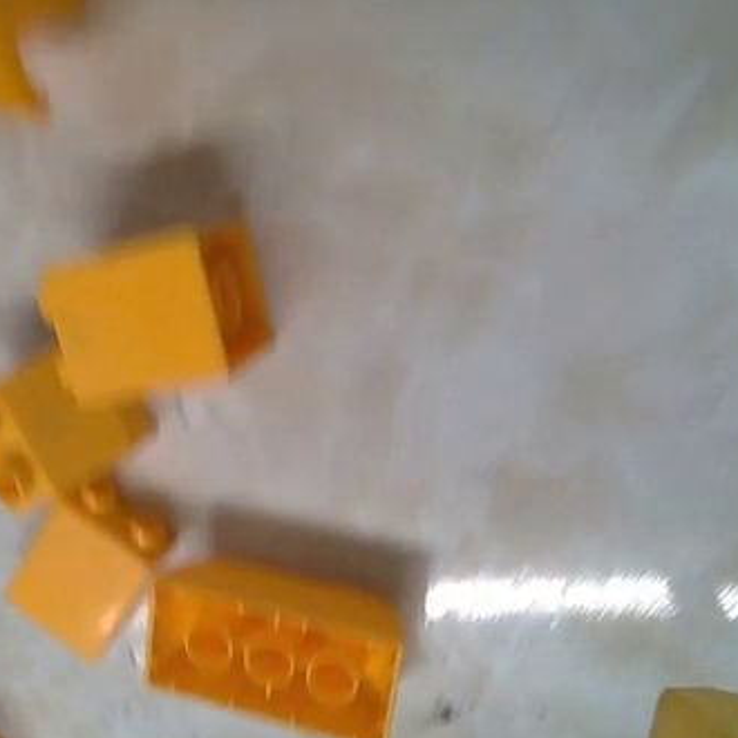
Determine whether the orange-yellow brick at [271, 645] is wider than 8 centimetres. no
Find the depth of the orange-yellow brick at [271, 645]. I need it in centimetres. roughly 21.8 centimetres
